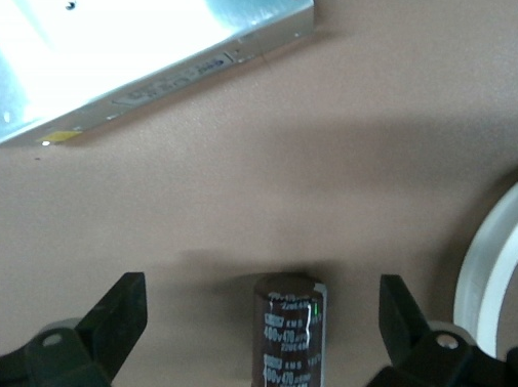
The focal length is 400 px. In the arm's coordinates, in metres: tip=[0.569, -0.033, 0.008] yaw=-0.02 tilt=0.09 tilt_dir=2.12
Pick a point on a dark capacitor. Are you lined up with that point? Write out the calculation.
Dark capacitor: pixel (289, 331)
Going straight down, the gripper lands at: (262, 295)
Offset right in the picture ≈ 0.012 m
Offset up in the picture ≈ -0.008 m
Picture right, in the arm's axes = (cos(yaw), sin(yaw)) = (cos(-0.02), sin(-0.02)) = (1.000, -0.020)
Picture up, in the arm's axes = (-sin(yaw), cos(yaw)) = (0.020, 1.000)
Move = offset right × picture right + offset up × picture up = 0.012 × (1.000, -0.020) + (-0.008) × (0.020, 1.000) = (0.012, -0.008) m
Target = tip + move = (0.569, -0.033) + (0.012, -0.008) = (0.581, -0.041) m
Distance to move = √(0.012² + (-0.008)²) = 0.014 m
Lined up (within 0.02 m)? 0.014 < 0.02, so yes
